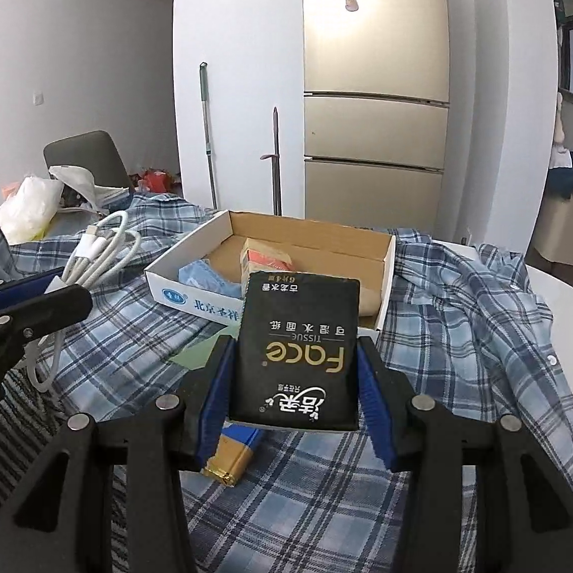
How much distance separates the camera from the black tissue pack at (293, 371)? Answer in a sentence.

From the viewpoint of this photo, the black tissue pack at (293, 371) is 0.106 metres away.

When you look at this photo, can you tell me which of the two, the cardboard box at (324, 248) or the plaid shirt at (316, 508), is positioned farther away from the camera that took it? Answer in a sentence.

Out of the cardboard box at (324, 248) and the plaid shirt at (316, 508), the one further from the camera is the cardboard box.

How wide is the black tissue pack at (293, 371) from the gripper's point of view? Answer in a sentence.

The black tissue pack at (293, 371) is roughly 0.043 metres across.

